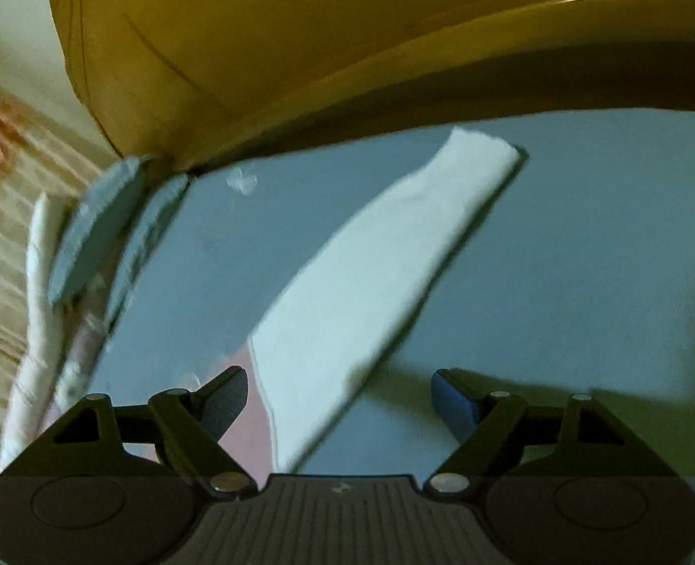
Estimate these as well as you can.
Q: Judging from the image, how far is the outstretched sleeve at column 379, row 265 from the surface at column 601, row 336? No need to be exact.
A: 0.11 m
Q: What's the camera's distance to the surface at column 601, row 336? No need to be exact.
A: 0.10 m
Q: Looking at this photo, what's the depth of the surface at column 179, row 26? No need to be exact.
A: 0.28 m
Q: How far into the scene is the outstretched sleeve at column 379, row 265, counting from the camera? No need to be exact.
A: 0.19 m
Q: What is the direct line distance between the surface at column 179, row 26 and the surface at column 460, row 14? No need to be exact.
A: 0.29 m
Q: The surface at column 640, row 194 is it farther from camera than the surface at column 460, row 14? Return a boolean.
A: false
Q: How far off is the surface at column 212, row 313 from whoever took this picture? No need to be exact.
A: 0.35 m
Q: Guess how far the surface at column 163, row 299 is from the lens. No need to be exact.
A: 0.50 m
